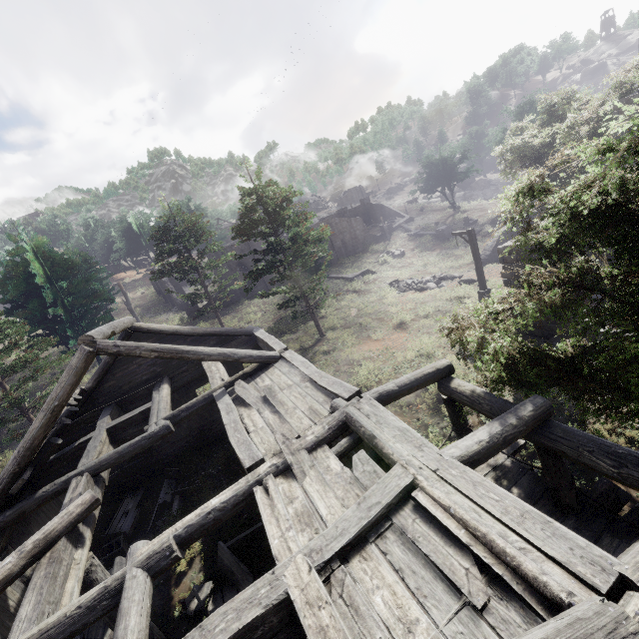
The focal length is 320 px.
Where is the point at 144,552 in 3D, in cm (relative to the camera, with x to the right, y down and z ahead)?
(-289, 385, 527)

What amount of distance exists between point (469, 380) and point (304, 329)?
1285cm

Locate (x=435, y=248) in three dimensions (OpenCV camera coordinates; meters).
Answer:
(13.87, -8.51, 38.09)

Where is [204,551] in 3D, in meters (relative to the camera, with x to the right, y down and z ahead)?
(-3.68, 7.41, 10.20)

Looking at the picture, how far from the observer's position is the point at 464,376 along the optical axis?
43.3ft

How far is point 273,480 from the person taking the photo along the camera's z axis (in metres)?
5.68

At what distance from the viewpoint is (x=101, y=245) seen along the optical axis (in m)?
73.6

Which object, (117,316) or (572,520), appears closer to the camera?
(572,520)

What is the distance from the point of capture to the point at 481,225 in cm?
3997

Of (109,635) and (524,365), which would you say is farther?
(109,635)

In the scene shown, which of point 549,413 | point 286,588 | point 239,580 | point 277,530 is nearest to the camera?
point 286,588

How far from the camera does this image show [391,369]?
1544cm

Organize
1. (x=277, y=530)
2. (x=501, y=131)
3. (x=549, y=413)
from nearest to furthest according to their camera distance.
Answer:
(x=277, y=530) < (x=549, y=413) < (x=501, y=131)

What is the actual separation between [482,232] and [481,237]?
1518mm

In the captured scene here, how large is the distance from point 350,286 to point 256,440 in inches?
968

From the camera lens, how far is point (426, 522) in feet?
13.8

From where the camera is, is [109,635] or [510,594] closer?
[510,594]

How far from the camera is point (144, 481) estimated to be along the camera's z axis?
13.0 metres

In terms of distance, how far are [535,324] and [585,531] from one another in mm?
11001

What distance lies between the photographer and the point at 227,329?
14.4 metres

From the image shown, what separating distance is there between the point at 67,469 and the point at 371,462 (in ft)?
34.8

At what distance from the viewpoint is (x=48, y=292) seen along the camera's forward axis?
2192cm

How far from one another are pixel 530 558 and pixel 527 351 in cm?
496
